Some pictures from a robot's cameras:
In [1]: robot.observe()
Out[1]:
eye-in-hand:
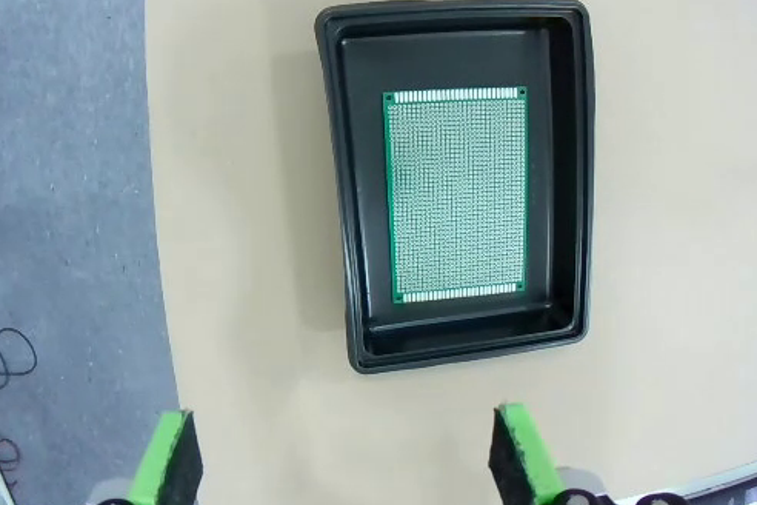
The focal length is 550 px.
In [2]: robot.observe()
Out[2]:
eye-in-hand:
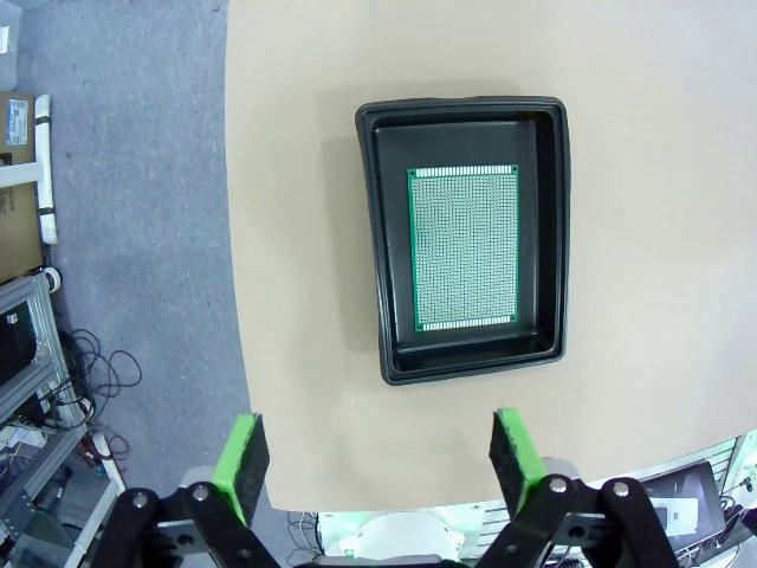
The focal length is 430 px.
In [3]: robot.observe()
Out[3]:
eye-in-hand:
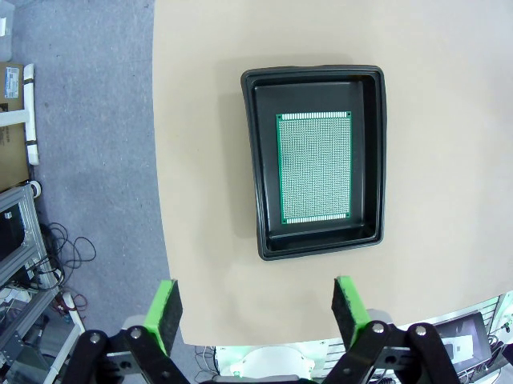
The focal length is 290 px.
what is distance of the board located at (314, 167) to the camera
0.300 m.
